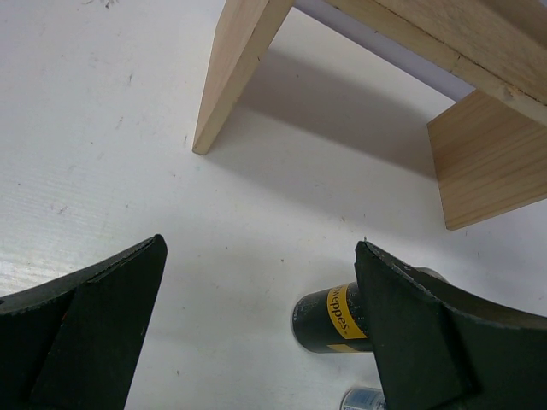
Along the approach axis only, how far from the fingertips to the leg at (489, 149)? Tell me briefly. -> 27.8 centimeters more.
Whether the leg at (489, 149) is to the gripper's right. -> Yes.
